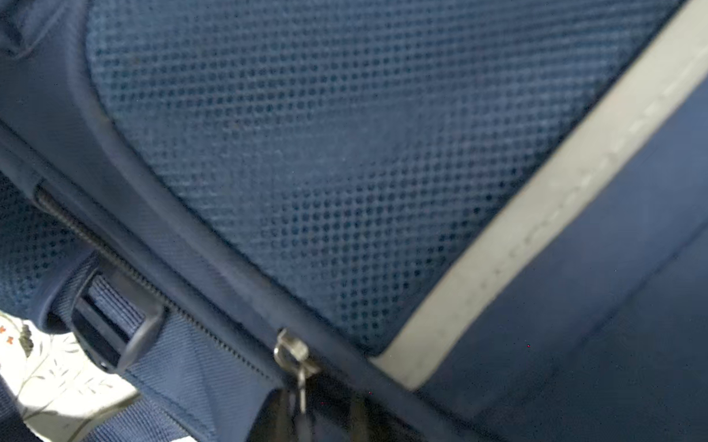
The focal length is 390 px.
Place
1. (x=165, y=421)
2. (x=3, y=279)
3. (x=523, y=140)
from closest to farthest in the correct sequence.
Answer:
(x=523, y=140) < (x=3, y=279) < (x=165, y=421)

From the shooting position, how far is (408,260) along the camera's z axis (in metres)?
0.073

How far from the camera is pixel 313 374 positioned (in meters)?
0.084

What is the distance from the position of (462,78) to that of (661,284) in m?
0.045

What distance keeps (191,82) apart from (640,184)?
0.079 meters

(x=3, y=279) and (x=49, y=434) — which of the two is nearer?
(x=3, y=279)

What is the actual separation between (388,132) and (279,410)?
5.9 centimetres

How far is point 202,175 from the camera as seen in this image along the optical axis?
0.243 ft

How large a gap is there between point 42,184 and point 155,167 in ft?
0.149

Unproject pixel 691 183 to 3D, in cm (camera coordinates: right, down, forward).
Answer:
(5.1, -0.6, 6.3)

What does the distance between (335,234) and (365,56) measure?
31mm

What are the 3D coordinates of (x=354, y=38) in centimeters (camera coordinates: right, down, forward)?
(0.0, -3.2, 7.0)

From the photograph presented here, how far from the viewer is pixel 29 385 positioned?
0.177m

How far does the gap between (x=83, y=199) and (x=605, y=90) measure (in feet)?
0.367

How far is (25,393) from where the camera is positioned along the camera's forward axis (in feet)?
0.580

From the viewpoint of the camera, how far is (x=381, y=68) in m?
0.070

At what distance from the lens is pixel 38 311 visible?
0.435 ft

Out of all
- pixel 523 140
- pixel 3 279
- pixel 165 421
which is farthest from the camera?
pixel 165 421

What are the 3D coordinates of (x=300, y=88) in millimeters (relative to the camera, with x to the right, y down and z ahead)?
(-10, -24, 72)

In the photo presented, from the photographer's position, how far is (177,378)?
137 millimetres

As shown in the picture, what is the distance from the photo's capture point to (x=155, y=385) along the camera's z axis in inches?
5.47

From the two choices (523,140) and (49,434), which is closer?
(523,140)
